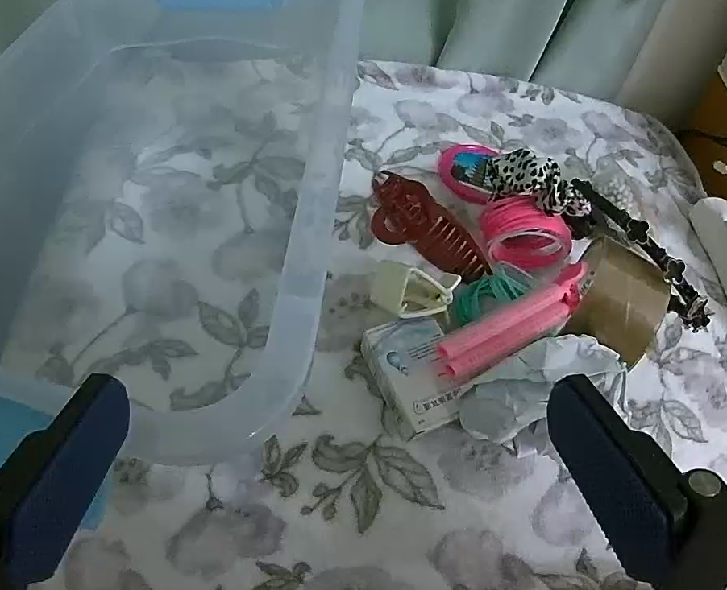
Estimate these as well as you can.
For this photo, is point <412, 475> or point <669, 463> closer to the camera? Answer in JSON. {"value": "point <669, 463>"}
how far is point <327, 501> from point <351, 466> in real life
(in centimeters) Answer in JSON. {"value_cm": 2.6}
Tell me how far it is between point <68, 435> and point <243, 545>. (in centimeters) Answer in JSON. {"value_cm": 20.3}
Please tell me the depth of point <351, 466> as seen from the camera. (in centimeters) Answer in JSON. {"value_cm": 28.0}
